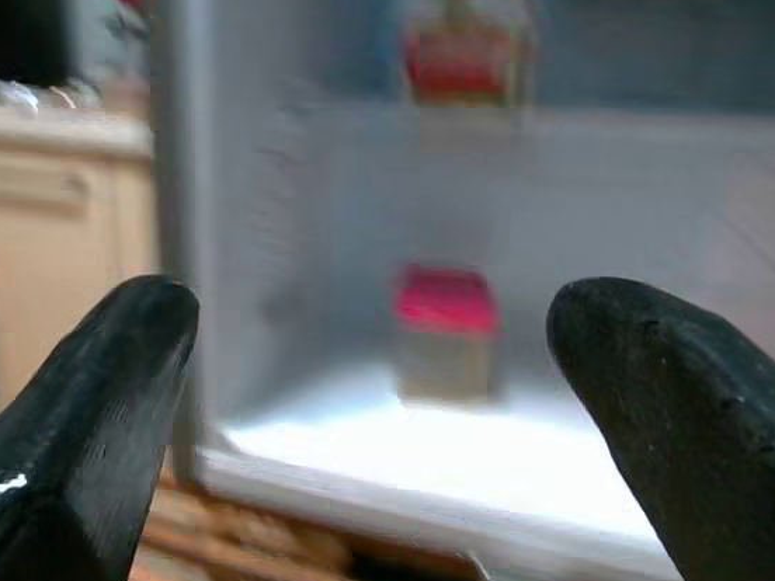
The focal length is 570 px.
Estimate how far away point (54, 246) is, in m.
0.89
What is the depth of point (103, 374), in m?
0.07
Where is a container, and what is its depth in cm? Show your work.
Position in the image: (447, 310)
Edges: (440, 405), (451, 269)
Apparent size = sqrt((451 - 440)^2 + (405 - 269)^2) = 136 px
Actual size ≈ 9.8 cm
Distance = focal length * actual size / apparent size = 570 * 9.8 / 136 = 41.1 cm
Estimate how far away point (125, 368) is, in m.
0.07
